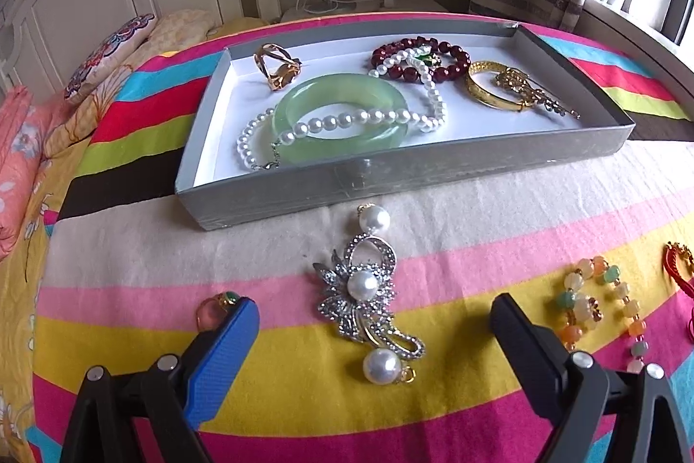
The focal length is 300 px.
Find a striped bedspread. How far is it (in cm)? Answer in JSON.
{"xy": [316, 446], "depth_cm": 8.6}
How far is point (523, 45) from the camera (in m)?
0.24
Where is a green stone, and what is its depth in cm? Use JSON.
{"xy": [611, 272], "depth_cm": 11.5}
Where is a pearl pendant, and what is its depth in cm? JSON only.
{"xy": [381, 364], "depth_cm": 9.6}
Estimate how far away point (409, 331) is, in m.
0.11
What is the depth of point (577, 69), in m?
0.19
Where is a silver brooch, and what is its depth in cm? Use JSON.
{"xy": [359, 292], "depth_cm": 10.9}
